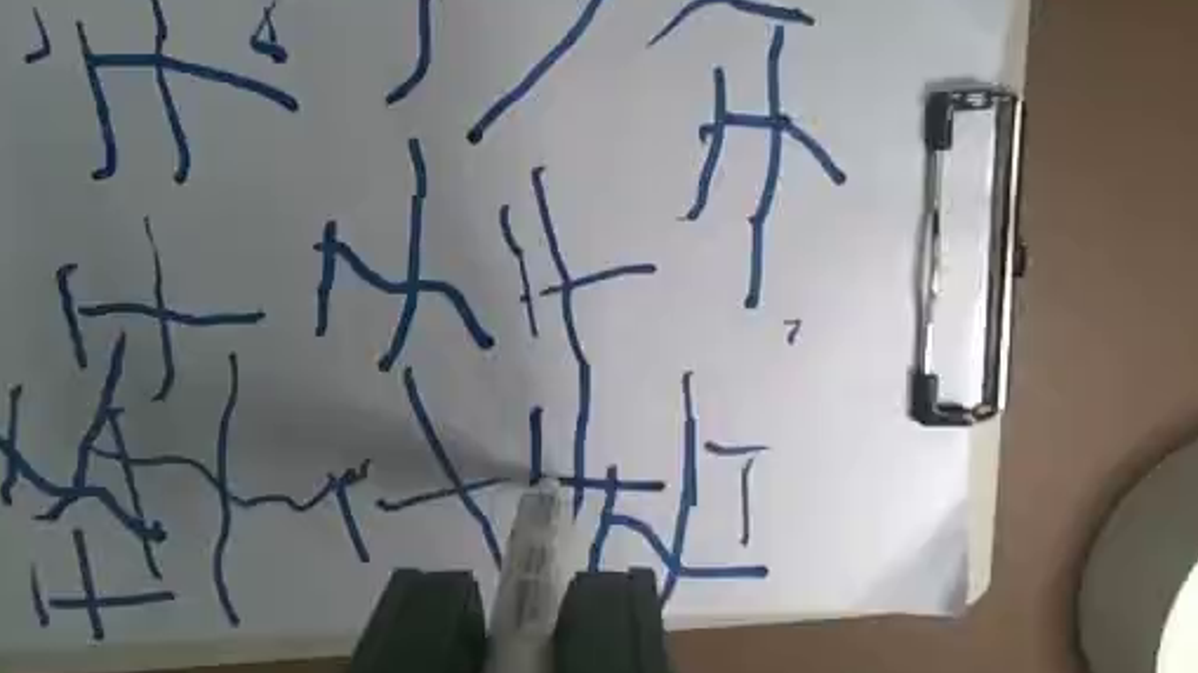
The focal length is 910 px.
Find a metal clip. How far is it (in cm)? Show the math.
Pixel: (968, 260)
Opposite edges: (960, 426), (978, 83)
Apparent span = √((978 − 960)² + (426 − 83)²) = 343 px
Real span ≈ 9.7 cm
Distance = focal length × real span ÷ apparent span = 910 × 9.7 ÷ 343 = 25.7 cm
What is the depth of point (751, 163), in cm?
24.8
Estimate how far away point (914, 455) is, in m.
0.270
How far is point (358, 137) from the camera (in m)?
0.239
